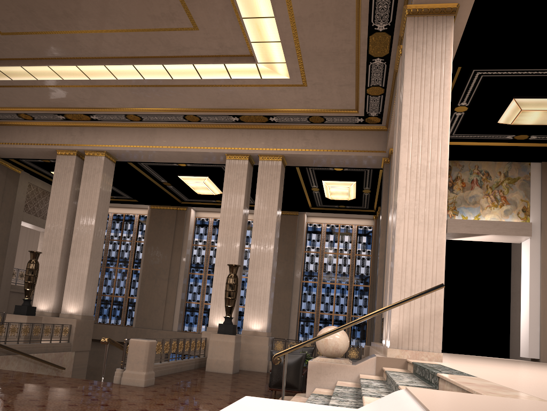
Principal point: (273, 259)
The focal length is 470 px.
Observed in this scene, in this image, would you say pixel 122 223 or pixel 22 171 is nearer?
pixel 22 171

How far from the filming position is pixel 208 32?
10246 millimetres

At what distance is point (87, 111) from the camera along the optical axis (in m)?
14.4

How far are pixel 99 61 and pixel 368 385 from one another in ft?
34.8

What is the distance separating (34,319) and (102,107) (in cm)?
653

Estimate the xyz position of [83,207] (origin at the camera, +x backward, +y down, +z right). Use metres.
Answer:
(-15.01, -1.66, -6.05)

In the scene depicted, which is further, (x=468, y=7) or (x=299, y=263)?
(x=299, y=263)

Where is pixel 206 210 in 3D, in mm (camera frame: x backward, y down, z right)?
(-22004, -2289, -3134)

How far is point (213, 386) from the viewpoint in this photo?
9.17 m

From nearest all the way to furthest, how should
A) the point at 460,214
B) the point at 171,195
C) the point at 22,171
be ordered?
the point at 460,214, the point at 22,171, the point at 171,195

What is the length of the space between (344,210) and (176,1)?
12.3 meters

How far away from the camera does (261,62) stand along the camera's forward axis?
11.0 meters

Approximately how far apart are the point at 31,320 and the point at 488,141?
43.6 ft

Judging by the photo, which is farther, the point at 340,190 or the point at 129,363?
the point at 340,190

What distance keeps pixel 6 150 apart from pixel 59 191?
2717mm

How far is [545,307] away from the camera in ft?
40.3

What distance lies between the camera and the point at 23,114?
15059 mm

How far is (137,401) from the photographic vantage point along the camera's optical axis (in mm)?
6838

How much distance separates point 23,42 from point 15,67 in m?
1.26

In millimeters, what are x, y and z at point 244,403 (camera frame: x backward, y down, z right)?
(-2534, 775, -154)

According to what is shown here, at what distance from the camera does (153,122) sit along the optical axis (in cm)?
1477

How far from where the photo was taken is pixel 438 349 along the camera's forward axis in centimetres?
649

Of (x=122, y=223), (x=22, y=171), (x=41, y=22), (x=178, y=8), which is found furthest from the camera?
(x=122, y=223)
